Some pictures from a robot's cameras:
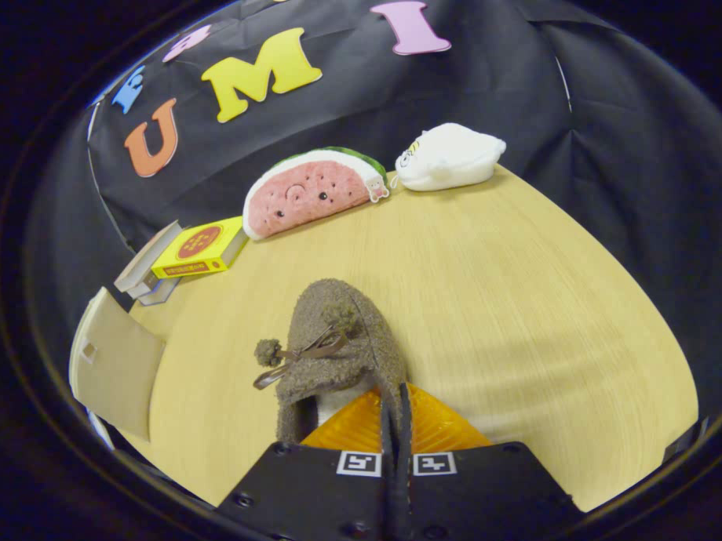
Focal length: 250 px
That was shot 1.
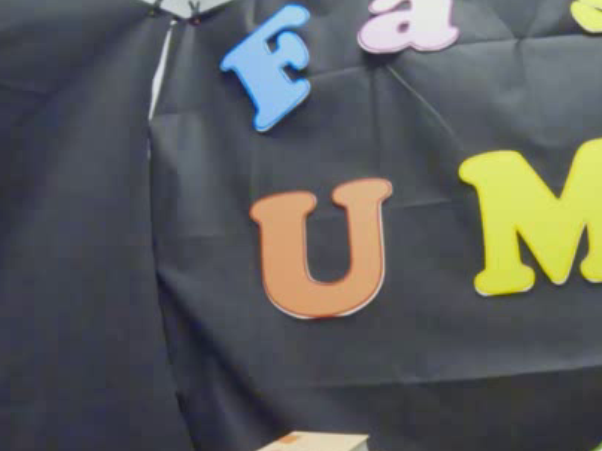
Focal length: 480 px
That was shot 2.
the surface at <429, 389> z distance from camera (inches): 33.8
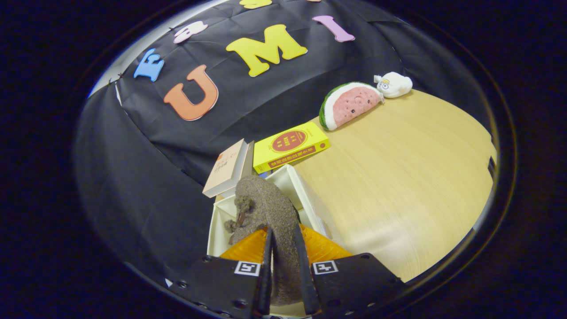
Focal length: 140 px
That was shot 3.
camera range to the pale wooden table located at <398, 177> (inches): 10.5
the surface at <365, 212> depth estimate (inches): 10.0
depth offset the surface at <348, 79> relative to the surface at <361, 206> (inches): 15.2
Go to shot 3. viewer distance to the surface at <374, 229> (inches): 8.5
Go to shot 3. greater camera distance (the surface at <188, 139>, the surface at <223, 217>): surface at <188, 139>
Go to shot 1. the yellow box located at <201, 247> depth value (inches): 19.5
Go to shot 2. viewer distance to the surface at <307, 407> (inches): 38.4
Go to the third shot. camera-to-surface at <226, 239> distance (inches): 8.8
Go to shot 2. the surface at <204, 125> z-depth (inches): 48.8
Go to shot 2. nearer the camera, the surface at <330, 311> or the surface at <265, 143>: surface at <330, 311>
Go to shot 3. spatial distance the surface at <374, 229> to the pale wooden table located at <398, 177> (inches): 6.2
